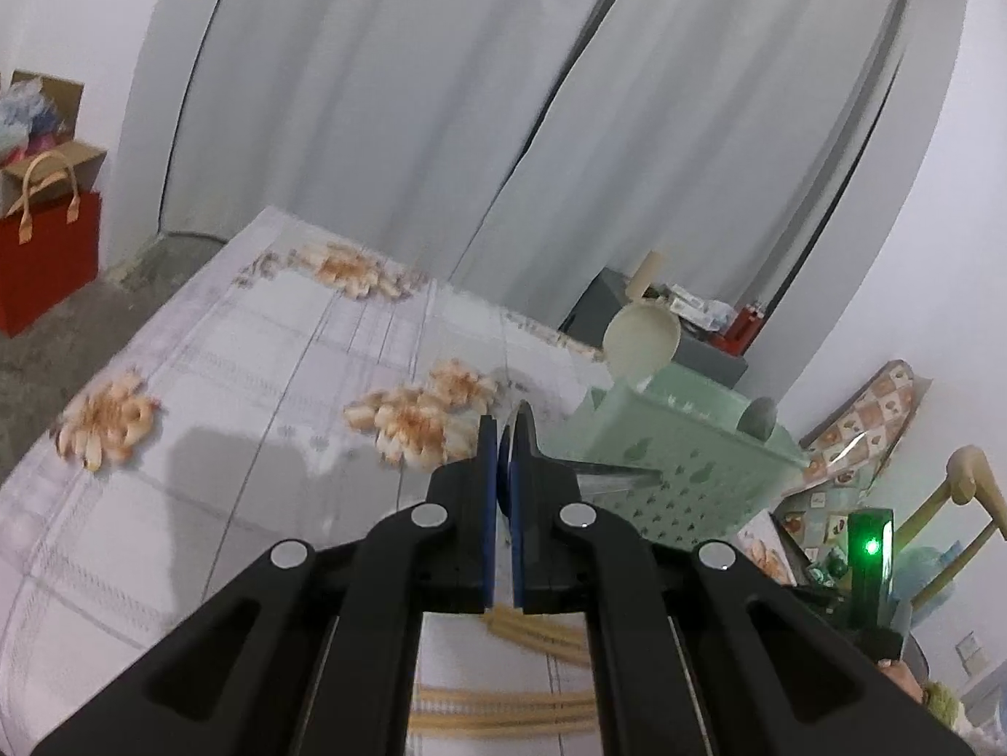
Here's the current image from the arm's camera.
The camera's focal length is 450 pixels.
[request] To remove the green utensil caddy at (682, 460) from the shot by discarding one half, left or right, which half goes?
[reply] right
[request] Ranked by vertical place in the image, with rank 1 nearest the top edge, which of the cream spoon at (641, 336) or the green utensil caddy at (682, 460) has the higher-numbered rank?
[reply] the green utensil caddy
